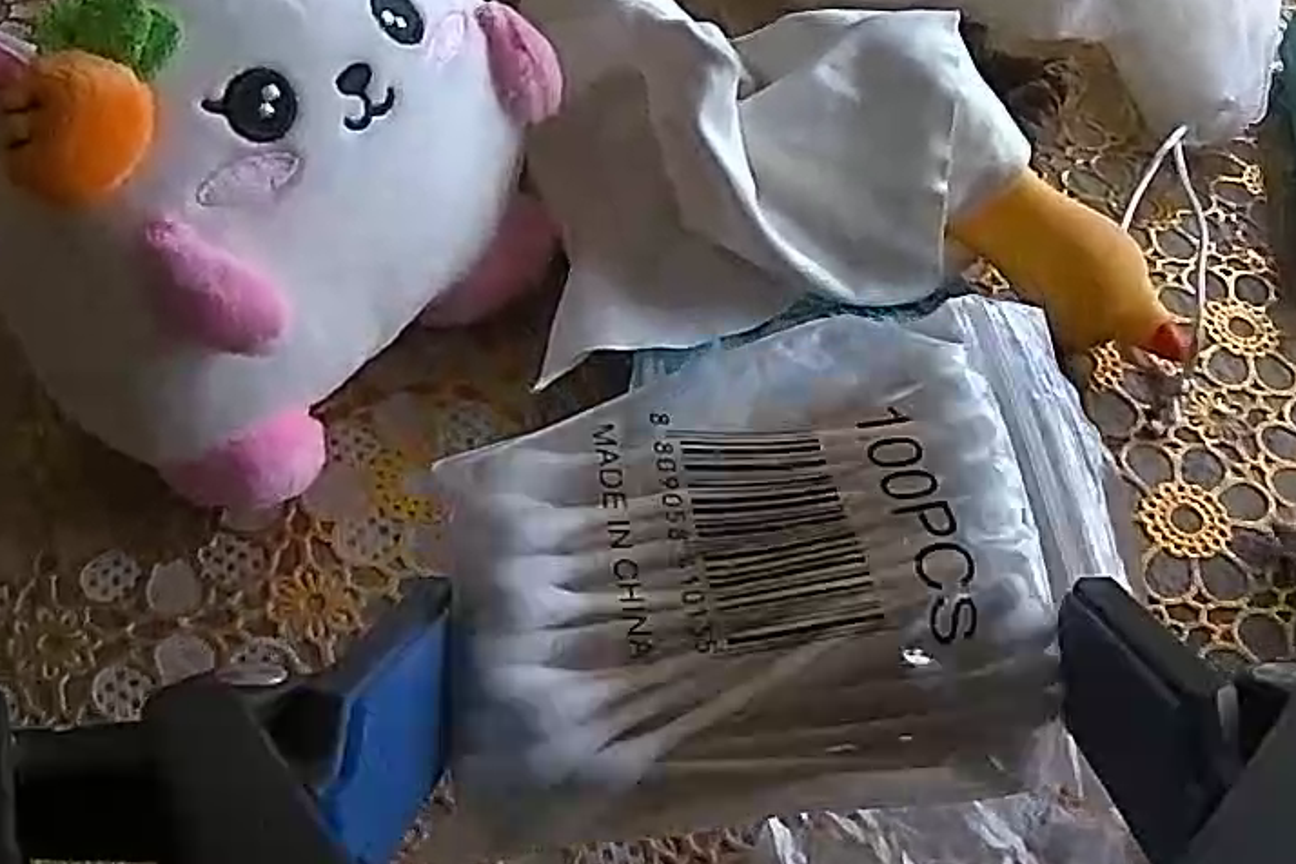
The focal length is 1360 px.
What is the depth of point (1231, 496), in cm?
27.3
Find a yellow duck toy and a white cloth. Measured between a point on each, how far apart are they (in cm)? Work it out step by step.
Yellow duck toy: pixel (1062, 262), depth ≈ 28.9 cm
White cloth: pixel (783, 158), depth ≈ 28.5 cm
Difference across the image ≈ 6.4 cm
Depth difference = 28.9 - 28.5 = 0.4 cm
Total distance = √(difference across the image² + depth difference²) = √(6.4² + 0.4²) = 6.4 cm
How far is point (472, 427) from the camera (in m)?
0.25
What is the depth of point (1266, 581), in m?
0.26
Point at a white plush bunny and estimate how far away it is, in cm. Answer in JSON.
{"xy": [276, 178], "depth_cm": 19.9}
